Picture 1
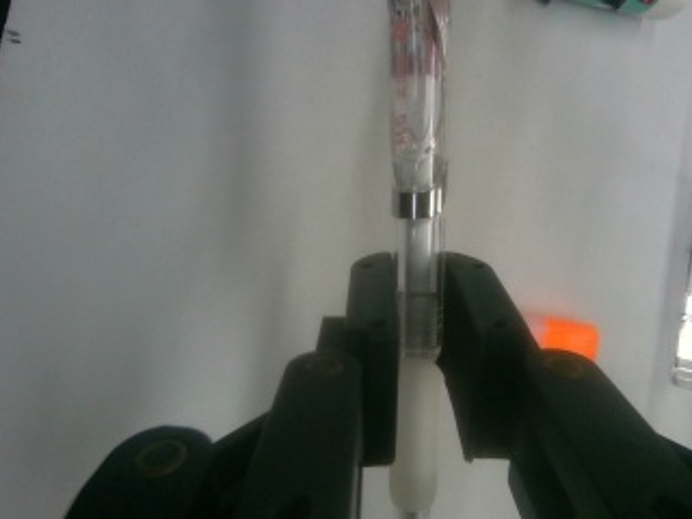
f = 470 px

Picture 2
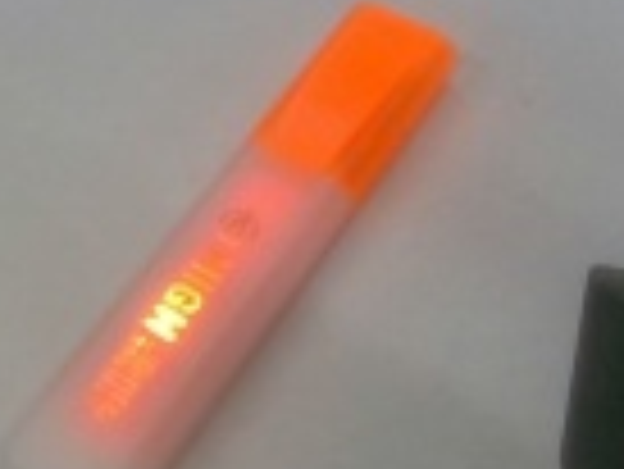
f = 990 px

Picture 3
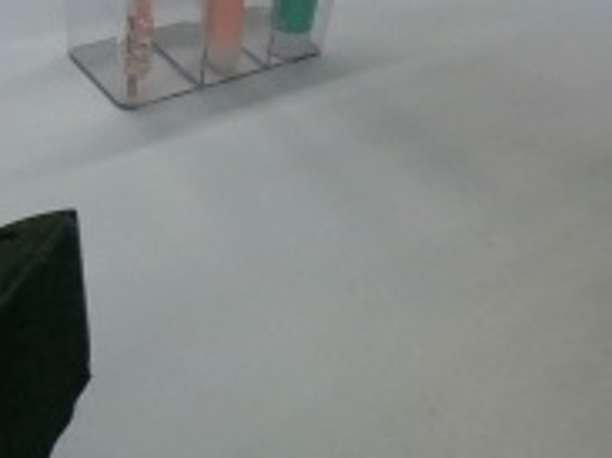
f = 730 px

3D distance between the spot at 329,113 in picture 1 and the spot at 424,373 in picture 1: 3.8 inches.
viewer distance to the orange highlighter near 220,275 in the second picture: 6.8 inches.
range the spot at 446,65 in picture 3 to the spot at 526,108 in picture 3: 2.1 inches.
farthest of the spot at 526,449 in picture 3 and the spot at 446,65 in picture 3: The spot at 446,65 in picture 3.
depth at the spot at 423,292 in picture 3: 11.2 inches.
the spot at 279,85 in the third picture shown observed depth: 14.7 inches.
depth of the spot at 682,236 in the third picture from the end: 10.6 inches.
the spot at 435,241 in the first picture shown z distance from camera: 3.5 inches.
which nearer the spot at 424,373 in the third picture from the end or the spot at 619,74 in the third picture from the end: The spot at 424,373 in the third picture from the end.
